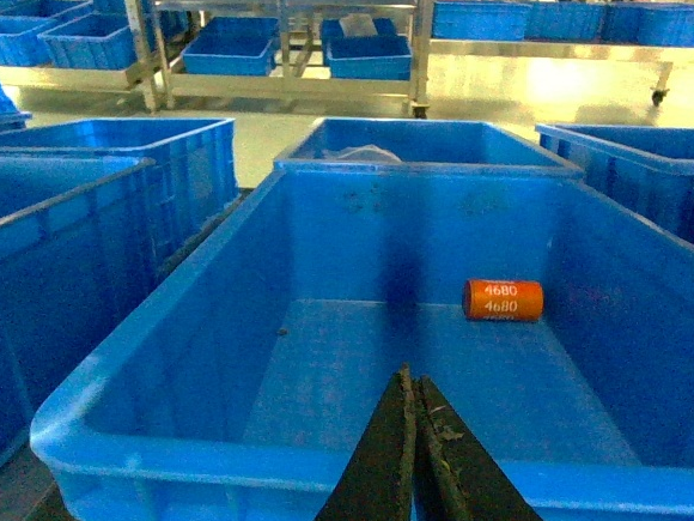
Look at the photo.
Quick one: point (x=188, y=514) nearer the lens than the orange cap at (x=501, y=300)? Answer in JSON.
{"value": true}
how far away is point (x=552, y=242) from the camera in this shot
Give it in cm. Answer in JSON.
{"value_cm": 52.6}
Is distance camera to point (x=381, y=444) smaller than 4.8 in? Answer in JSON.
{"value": true}
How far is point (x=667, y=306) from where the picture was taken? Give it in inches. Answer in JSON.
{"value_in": 12.8}
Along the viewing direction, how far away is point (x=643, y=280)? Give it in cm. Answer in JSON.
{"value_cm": 35.4}
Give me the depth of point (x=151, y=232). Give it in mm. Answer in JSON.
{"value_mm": 567}
